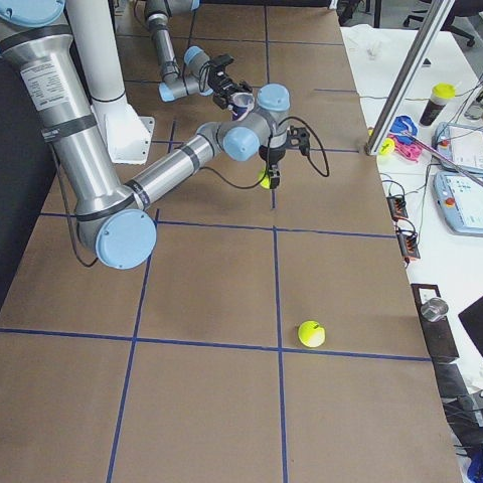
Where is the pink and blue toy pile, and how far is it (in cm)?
(404, 129), 167.1 cm
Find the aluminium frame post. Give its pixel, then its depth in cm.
(377, 137), 136.3 cm
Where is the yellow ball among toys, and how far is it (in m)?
(388, 146), 1.545 m
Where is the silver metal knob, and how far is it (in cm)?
(435, 309), 108.7 cm
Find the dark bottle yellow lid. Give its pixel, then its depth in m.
(441, 93), 1.559 m
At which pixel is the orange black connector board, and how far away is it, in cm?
(407, 234), 129.7 cm
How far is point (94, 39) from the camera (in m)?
1.095
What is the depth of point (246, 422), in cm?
90.6
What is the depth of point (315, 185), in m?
1.353
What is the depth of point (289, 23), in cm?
204.9
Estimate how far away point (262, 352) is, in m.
1.002
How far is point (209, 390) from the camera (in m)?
0.949
